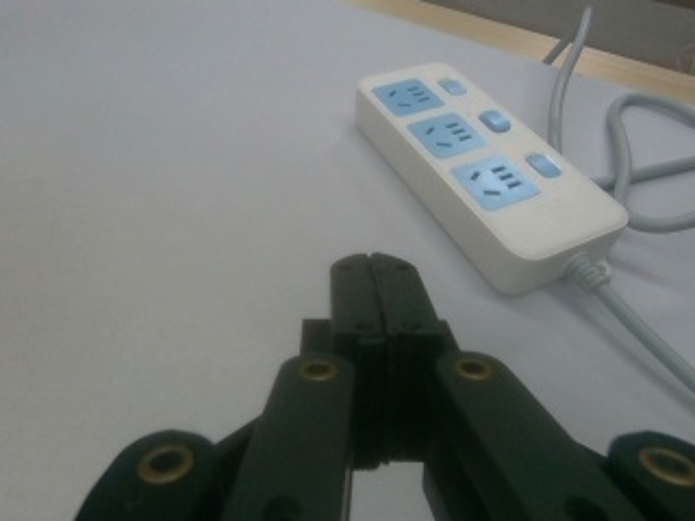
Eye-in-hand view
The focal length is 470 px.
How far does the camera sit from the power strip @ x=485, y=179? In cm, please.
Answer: 24.2
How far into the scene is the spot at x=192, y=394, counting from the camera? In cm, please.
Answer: 19.3
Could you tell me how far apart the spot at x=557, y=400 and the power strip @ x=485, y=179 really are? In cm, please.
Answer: 11.0
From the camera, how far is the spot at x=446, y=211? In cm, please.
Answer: 24.8
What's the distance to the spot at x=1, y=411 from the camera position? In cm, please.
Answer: 18.3
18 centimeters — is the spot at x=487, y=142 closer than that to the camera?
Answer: no
